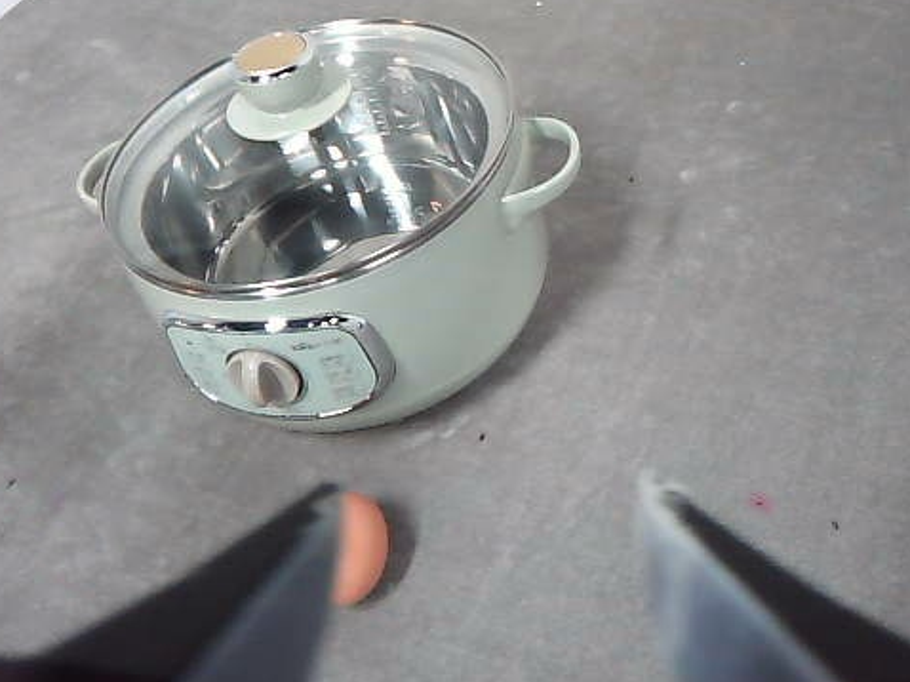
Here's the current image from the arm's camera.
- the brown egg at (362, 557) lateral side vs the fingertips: Left
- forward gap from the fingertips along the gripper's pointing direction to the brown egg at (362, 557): 10in
